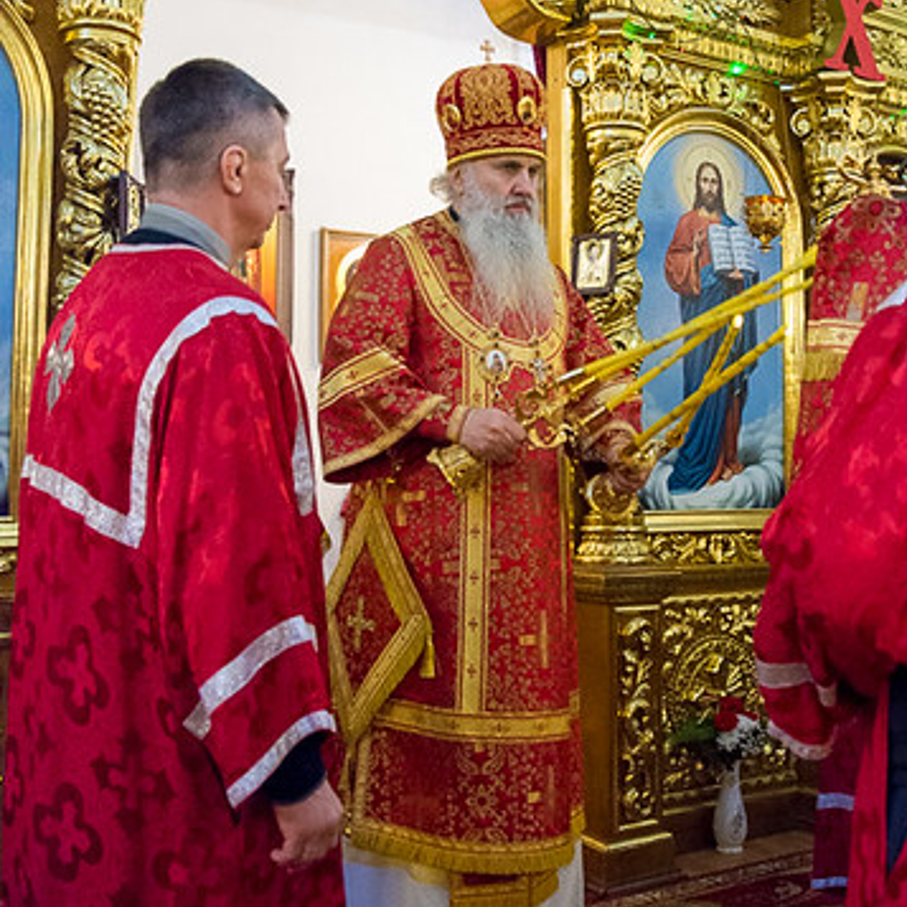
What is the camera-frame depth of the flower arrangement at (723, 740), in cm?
480.5
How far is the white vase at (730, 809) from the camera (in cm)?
477.7
